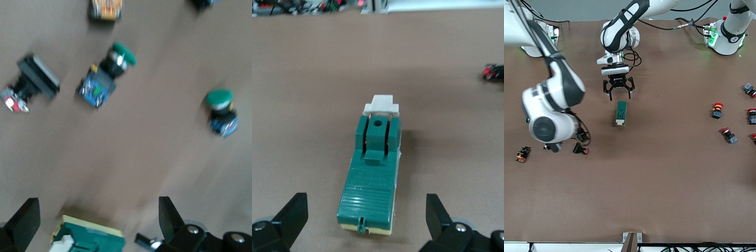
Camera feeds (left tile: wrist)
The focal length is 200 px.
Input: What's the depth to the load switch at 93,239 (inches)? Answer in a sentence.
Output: I'd estimate 12.2 inches.
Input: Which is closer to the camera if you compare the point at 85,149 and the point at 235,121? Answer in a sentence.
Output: The point at 85,149 is the nearer one.
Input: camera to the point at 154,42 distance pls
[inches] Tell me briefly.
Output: Estimated at 11.2 inches.
